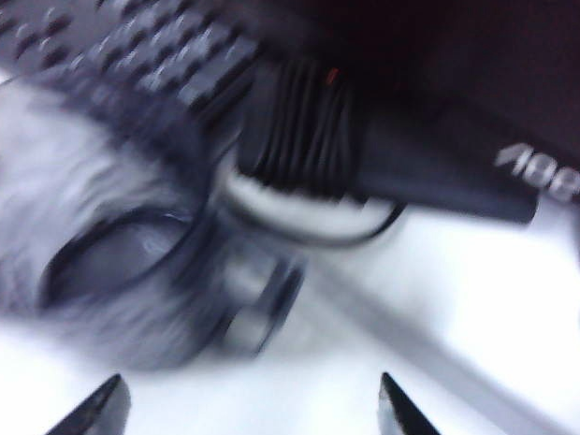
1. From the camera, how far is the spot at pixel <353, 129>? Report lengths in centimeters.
20.6
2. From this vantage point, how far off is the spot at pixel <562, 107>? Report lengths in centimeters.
11.1
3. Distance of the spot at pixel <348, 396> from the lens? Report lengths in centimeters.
18.2
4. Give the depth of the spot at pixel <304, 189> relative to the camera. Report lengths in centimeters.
20.8
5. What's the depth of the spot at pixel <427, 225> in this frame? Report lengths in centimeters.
22.2
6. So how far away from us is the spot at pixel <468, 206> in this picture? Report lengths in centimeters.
20.5
